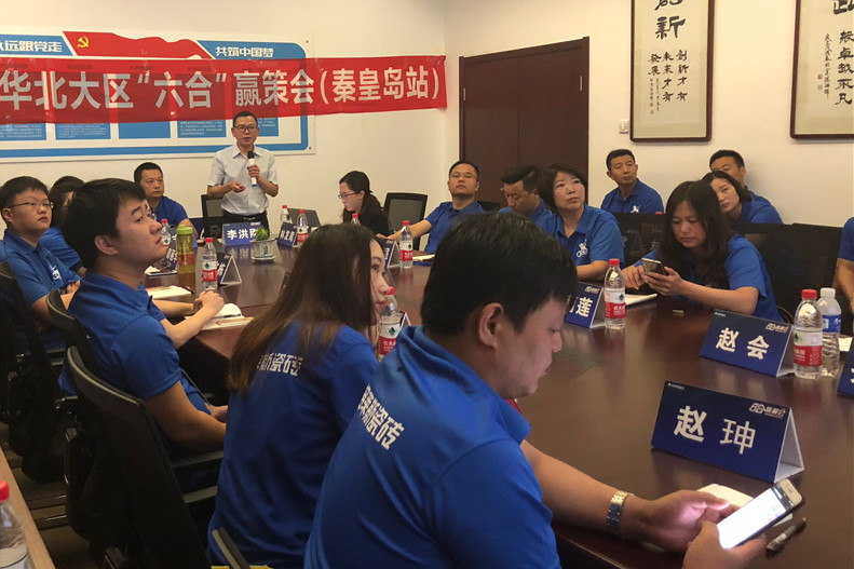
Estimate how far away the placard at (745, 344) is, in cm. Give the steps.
Edges: (703, 340), (790, 358)
True size ≈ 24.6 cm
Apparent size = sqrt((790 - 703)^2 + (358 - 340)^2) = 89 px
Focal length ≈ 870 px
Depth = focal length * true size / apparent size = 870 * 24.6 / 89 = 240.5 cm
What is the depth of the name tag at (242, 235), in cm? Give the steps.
Edges: (222, 227), (261, 225)
True size ≈ 24.7 cm
Apparent size = sqrt((261 - 222)^2 + (227 - 225)^2) = 39 px
Depth = focal length * true size / apparent size = 870 * 24.7 / 39 = 551.0 cm
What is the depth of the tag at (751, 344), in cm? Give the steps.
Edges: (703, 341), (790, 358)
True size ≈ 24.7 cm
Apparent size = sqrt((790 - 703)^2 + (358 - 341)^2) = 89 px
Depth = focal length * true size / apparent size = 870 * 24.7 / 89 = 241.4 cm
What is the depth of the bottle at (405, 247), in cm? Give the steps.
Edges: (406, 220), (406, 268)
True size ≈ 24.1 cm
Apparent size = 268 - 220 = 48 px
Depth = focal length * true size / apparent size = 870 * 24.1 / 48 = 436.8 cm
